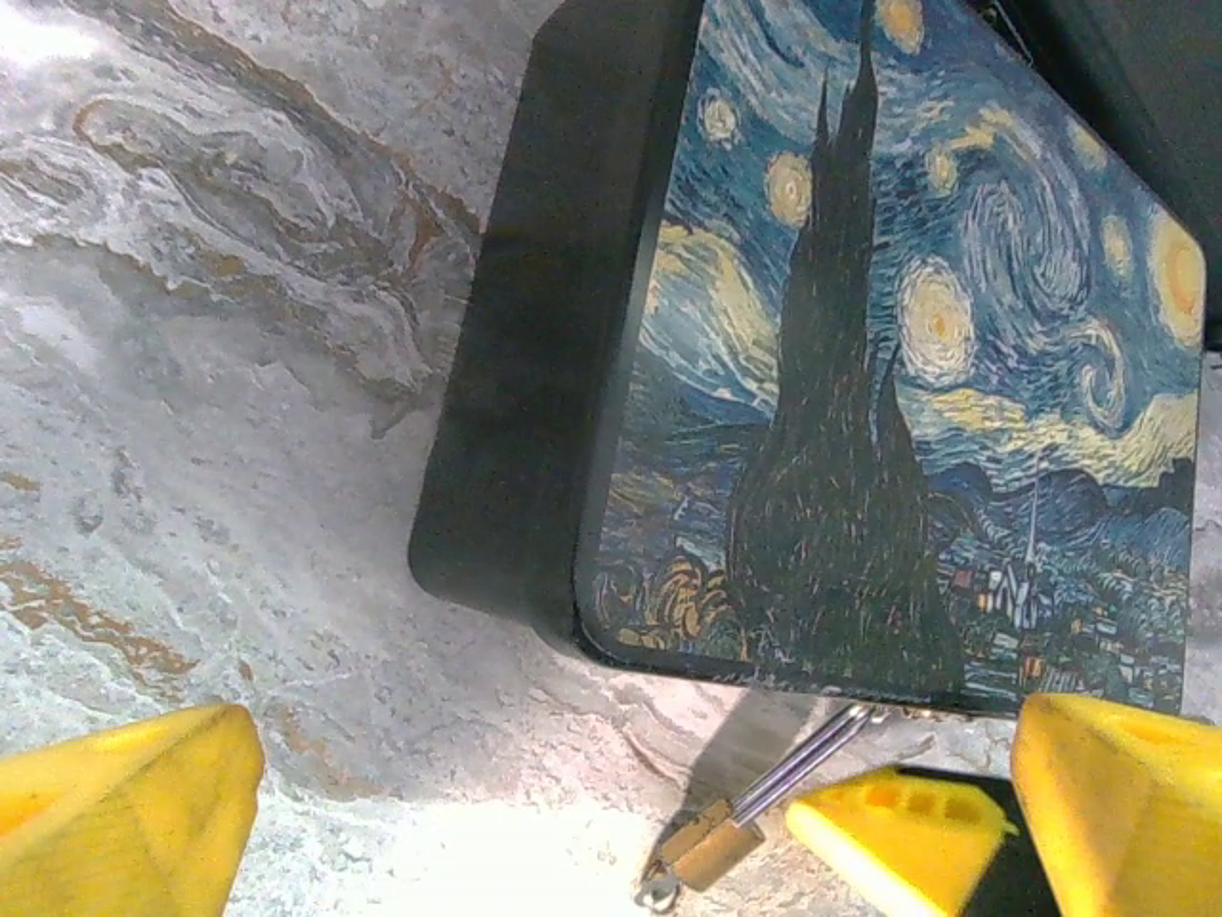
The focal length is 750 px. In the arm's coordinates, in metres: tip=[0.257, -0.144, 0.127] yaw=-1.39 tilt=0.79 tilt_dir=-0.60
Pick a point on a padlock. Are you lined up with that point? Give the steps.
Padlock: pixel (716, 843)
Going straight down, the gripper lands at: (368, 631)
Error right in the image ≈ 0.097 m
Error up in the image ≈ -0.068 m
Image right, in the arm's axes = (cos(yaw), sin(yaw)) = (cos(-1.39), sin(-1.39)) = (0.180, -0.984)
Image up, in the arm's axes = (-sin(yaw), cos(yaw)) = (0.984, 0.180)
Move = error right × image right + error up × image up = 0.097 × (0.180, -0.984) + (-0.068) × (0.984, 0.180) = (-0.049, -0.108) m
New position = tip + move = (0.257, -0.144) + (-0.049, -0.108) = (0.208, -0.252) m
Distance to move = √((-0.049)² + (-0.108)²) = 0.119 m
Lined up (within 0.02 m)? 0.119 ≥ 0.02, so no
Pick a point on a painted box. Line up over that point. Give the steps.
Painted box: pixel (919, 384)
Going straight down, the gripper lands at: (368, 631)
Error right in the image ≈ 0.101 m
Error up in the image ≈ 0.059 m
Image right, in the arm's axes = (cos(yaw), sin(yaw)) = (cos(-1.39), sin(-1.39)) = (0.180, -0.984)
Image up, in the arm's axes = (-sin(yaw), cos(yaw)) = (0.984, 0.180)
Move = error right × image right + error up × image up = 0.101 × (0.180, -0.984) + 0.059 × (0.984, 0.180) = (0.076, -0.089) m
New position = tip + move = (0.257, -0.144) + (0.076, -0.089) = (0.333, -0.233) m
Distance to move = √(0.076² + (-0.089)²) = 0.117 m
Already lined up (within 0.02 m)? 0.117 ≥ 0.02, so no
